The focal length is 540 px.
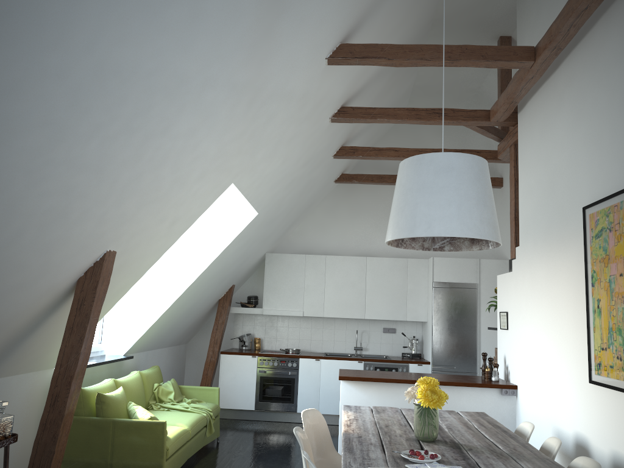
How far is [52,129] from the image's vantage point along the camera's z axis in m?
2.35

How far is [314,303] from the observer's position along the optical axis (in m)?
7.90

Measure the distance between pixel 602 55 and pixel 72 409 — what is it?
4.24m

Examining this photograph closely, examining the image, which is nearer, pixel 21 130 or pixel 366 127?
pixel 21 130

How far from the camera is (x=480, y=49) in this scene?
13.8 ft

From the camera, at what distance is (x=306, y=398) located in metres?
7.43

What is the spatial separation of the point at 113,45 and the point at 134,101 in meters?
0.43

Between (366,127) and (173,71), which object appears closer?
(173,71)

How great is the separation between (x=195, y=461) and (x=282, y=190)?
299cm

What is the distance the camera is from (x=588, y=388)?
3621 mm

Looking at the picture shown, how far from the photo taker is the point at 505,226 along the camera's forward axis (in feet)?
25.7

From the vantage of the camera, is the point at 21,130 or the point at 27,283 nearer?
the point at 21,130

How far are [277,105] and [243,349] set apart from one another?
482cm

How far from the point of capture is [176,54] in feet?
8.76

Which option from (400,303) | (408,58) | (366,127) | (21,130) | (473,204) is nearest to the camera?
(21,130)

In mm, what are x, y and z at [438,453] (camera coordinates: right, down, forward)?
(679, 1179, 2900)

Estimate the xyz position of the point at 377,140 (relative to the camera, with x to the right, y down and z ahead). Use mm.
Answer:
(1039, -1483, 8569)

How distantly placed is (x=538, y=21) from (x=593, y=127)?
166 centimetres

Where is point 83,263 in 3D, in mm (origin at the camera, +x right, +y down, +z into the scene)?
(-1495, 193, 3532)

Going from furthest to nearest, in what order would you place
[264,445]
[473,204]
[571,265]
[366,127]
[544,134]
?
1. [366,127]
2. [264,445]
3. [544,134]
4. [571,265]
5. [473,204]

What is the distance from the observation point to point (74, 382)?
3.57 meters

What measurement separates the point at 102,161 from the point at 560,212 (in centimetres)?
333

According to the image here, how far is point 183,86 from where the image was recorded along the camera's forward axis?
2931mm
